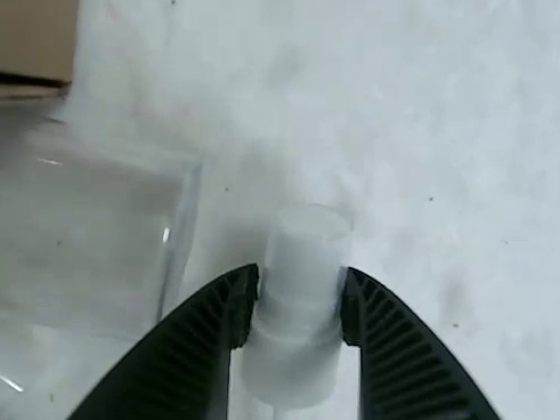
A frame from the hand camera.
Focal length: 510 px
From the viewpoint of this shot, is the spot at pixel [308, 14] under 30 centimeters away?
yes
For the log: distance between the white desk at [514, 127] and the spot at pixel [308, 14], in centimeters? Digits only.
6.5
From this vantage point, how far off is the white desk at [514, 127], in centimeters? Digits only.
14.1
